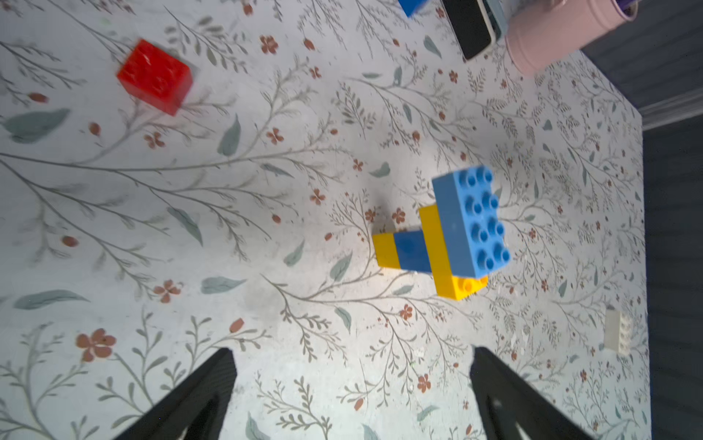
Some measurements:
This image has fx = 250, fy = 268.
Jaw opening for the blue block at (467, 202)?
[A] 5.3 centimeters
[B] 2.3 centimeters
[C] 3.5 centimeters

[C] 3.5 centimeters

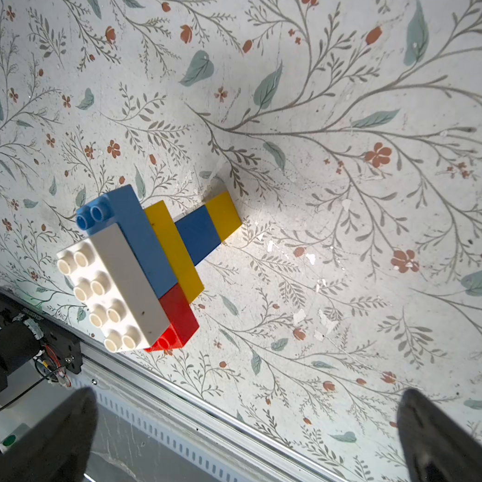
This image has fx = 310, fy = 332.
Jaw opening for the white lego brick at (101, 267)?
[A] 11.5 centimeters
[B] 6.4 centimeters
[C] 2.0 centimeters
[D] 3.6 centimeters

[D] 3.6 centimeters

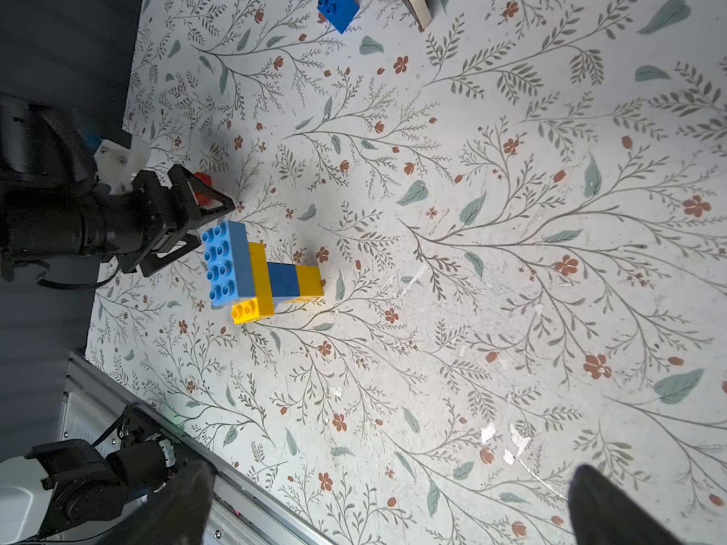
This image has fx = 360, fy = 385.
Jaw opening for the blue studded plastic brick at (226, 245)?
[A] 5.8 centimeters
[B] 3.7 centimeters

[B] 3.7 centimeters

